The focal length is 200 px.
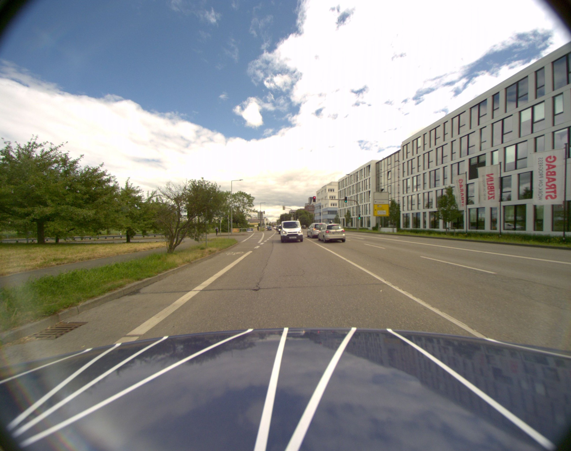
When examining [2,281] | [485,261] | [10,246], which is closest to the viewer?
[2,281]

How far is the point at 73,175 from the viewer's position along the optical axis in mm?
13004

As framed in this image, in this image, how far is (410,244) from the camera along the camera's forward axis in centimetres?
1398

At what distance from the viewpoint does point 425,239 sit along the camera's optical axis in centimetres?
1734

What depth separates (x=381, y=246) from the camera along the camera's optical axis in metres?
13.5

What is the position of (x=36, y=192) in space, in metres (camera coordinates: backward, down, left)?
(-10.63, -1.87, 13.24)

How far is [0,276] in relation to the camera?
6.25 metres

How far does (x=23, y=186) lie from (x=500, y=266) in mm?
21310

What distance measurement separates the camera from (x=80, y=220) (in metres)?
12.0

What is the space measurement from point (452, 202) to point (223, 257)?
2834cm

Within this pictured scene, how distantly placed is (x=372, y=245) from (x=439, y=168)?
29063 millimetres

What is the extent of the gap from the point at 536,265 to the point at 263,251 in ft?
39.2

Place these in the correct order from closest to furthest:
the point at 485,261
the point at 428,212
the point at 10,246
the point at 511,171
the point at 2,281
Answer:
the point at 2,281 → the point at 485,261 → the point at 10,246 → the point at 511,171 → the point at 428,212

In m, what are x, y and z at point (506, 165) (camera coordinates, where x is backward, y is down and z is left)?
(-24.29, -7.50, -26.64)

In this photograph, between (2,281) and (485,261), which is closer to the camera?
(2,281)

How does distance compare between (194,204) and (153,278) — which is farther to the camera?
(194,204)

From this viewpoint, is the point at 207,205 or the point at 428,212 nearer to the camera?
the point at 207,205

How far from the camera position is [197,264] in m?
8.64

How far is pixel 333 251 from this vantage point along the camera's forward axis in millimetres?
12209

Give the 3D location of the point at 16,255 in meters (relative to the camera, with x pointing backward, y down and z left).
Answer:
(-9.09, 1.24, 12.25)

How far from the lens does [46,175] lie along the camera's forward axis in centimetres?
1159

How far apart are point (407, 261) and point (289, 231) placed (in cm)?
1039

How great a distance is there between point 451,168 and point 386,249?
29.1 m
